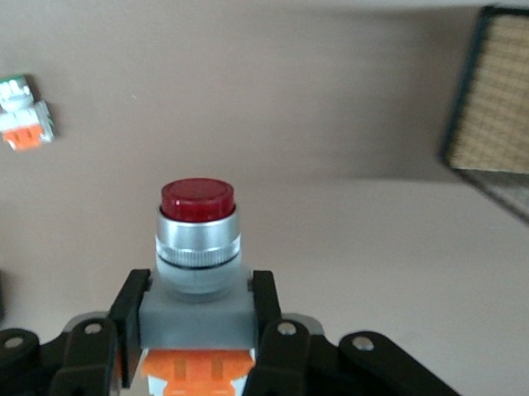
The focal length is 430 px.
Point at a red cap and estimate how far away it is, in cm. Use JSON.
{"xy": [197, 200], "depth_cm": 13.3}
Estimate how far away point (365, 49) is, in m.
0.401
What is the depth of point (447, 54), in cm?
40.8
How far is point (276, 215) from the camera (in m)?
0.459
